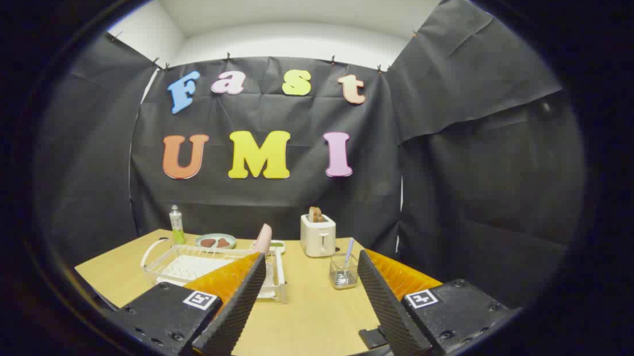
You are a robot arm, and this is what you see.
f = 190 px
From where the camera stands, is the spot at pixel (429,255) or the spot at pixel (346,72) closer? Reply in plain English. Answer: Checking the spot at pixel (429,255) against the spot at pixel (346,72), the one with less depth is the spot at pixel (429,255).
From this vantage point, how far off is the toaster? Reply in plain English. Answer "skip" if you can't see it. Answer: The camera is separated from the toaster by 70.7 cm.
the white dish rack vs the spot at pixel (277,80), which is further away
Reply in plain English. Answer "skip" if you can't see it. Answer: Of the white dish rack and the spot at pixel (277,80), the camera is farther from the spot at pixel (277,80).
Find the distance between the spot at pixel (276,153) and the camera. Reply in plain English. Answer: The camera's distance to the spot at pixel (276,153) comes out to 102.7 cm.
